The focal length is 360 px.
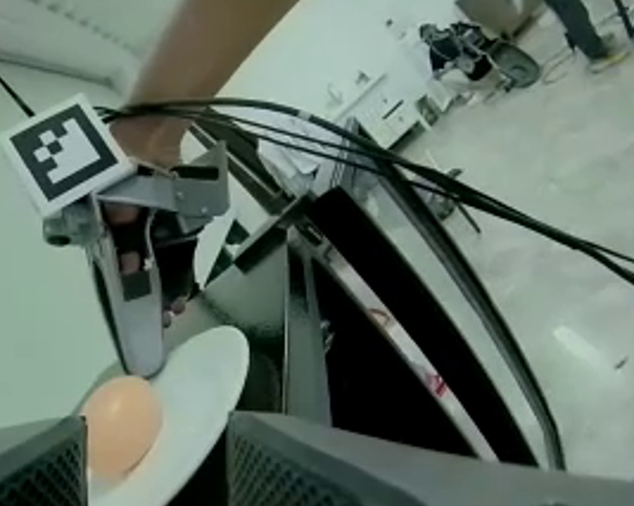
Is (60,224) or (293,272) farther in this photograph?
(293,272)

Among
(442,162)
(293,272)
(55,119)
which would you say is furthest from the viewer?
(442,162)

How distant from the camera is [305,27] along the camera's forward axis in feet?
11.986

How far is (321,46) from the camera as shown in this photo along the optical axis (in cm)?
373.9

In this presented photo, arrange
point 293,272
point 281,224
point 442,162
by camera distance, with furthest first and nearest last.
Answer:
point 442,162 > point 281,224 > point 293,272

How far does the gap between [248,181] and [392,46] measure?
7.331 ft

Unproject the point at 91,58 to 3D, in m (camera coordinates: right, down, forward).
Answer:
(-1.649, -1.591, 2.209)

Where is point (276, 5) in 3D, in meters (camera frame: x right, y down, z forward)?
(-0.016, -0.168, 0.221)

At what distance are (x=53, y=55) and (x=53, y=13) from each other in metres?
0.392

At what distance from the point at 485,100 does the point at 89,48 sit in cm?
366.3

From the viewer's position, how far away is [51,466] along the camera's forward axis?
58 millimetres

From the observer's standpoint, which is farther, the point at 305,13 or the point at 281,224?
the point at 305,13

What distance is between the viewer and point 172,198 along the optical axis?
8.79 inches

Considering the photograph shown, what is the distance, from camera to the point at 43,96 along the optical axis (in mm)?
1502

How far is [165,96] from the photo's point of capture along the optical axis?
224 mm

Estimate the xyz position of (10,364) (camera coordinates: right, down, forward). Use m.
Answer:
(-0.661, 0.272, 0.586)

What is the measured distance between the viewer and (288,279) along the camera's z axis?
0.868 feet

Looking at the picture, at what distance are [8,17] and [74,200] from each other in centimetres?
219.3

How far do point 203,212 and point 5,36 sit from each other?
7.099 feet

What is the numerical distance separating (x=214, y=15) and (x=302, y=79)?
4.005 metres

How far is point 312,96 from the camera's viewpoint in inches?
153.04

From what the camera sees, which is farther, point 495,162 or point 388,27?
point 388,27

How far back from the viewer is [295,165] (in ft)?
10.208
